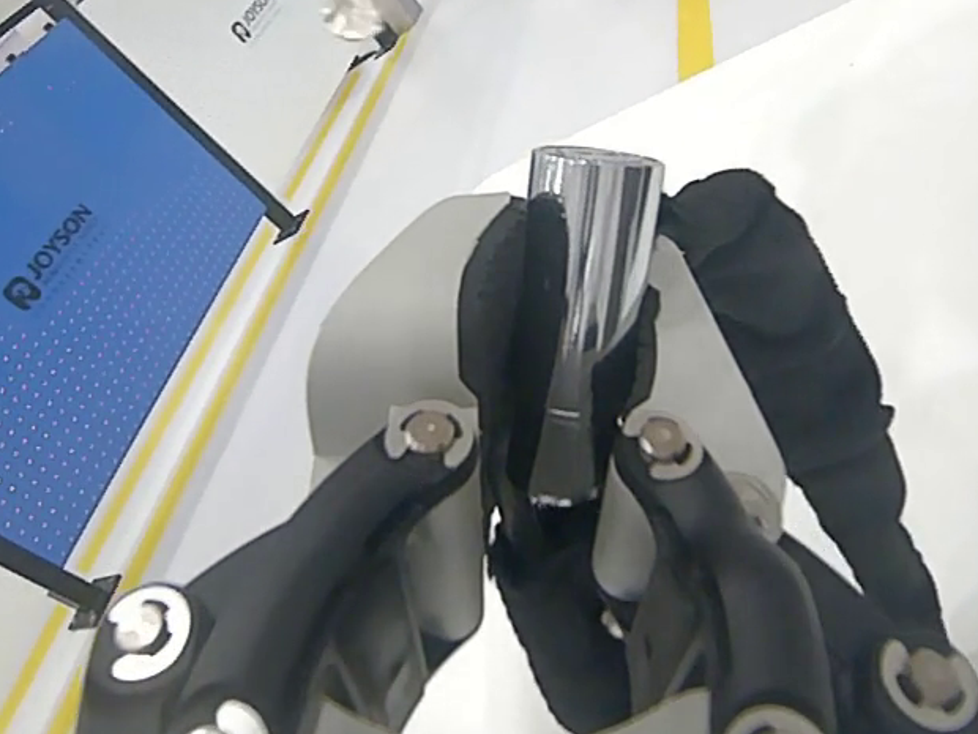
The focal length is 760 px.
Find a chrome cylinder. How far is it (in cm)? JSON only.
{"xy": [600, 277], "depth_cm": 10.0}
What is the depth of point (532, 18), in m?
2.992
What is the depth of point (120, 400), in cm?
223.1
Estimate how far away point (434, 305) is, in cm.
9.3
